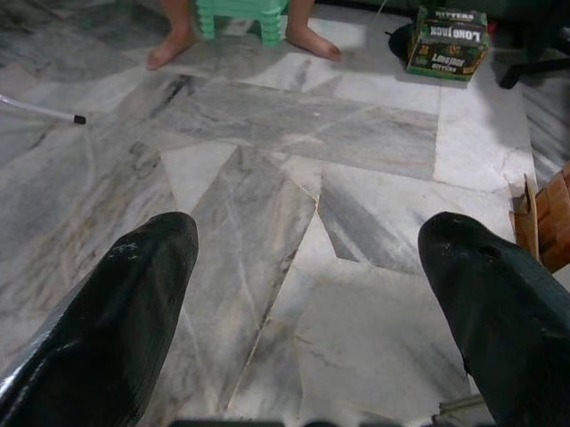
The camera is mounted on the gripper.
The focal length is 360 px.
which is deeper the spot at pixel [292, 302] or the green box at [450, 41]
The green box at [450, 41] is further.
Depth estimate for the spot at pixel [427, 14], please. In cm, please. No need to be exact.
Maybe 119 centimetres.
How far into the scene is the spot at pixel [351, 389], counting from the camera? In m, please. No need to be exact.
The spot at pixel [351, 389] sits about 0.69 metres away.
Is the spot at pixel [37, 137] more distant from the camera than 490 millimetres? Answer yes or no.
Yes
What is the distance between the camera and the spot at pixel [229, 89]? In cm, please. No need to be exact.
About 121 centimetres from the camera.
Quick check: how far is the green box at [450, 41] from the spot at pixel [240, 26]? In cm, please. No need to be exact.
Approximately 79 centimetres.
